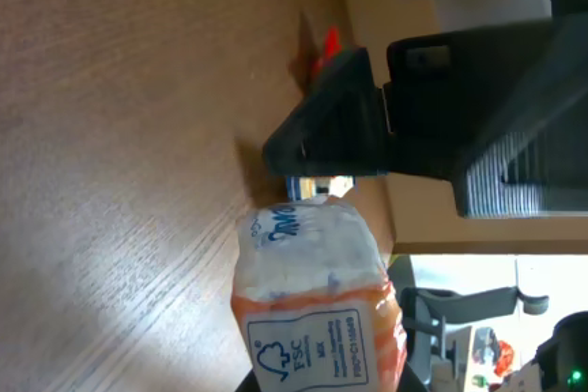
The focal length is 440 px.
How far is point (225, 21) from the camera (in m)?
0.43
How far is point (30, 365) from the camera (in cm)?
24.3
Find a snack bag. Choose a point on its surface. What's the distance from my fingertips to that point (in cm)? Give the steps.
Where the fingertips would meet: at (330, 360), depth ≈ 9.5 cm
Snack bag: at (313, 304), depth ≈ 6.8 cm
Ahead = object depth - fingertip depth = 6.8 - 9.5 = -2.7 cm
Right of the fingertips ≈ -0.2 cm
Down from the fingertips ≈ -1.8 cm
Straight-line distance = √(ahead² + right² + down²) = √((-2.7)² + (-0.2)² + (-1.8)²) = 3.3 cm
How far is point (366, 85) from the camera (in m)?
0.21
